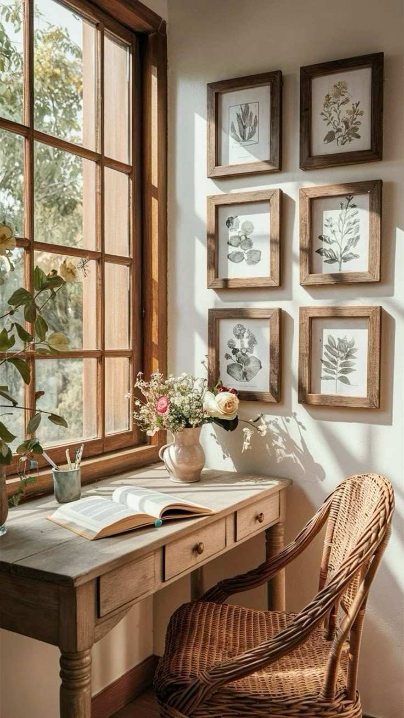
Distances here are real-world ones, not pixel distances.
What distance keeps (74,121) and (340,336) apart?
1228mm

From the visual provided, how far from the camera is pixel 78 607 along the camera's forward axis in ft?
4.42

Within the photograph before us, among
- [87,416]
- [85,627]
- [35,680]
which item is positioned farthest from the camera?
[87,416]

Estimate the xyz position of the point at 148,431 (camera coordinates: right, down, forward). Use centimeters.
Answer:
(-20, 26, 227)

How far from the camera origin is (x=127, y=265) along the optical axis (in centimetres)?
254

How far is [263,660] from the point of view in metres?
1.50

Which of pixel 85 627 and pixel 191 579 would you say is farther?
pixel 191 579

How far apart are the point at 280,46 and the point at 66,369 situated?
1.44 metres

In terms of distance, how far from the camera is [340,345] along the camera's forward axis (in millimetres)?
2223

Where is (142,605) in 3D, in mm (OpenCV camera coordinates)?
(-243, 1016, 2562)

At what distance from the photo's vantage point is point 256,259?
7.80 ft

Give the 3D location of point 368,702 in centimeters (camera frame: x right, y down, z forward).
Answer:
(59, 121, 219)

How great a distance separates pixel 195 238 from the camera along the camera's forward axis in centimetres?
254

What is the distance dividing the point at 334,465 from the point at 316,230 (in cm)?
85

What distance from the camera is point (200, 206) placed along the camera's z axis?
8.29ft

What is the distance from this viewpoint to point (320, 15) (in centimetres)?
224

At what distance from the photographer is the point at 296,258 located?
2.31 m

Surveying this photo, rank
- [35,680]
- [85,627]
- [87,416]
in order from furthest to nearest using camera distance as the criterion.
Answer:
[87,416] > [35,680] > [85,627]

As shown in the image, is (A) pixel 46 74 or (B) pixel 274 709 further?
(A) pixel 46 74

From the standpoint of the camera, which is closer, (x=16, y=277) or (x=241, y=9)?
(x=16, y=277)

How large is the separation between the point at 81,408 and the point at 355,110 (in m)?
1.43

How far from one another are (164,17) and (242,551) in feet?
7.20

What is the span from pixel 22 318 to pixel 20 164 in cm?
49
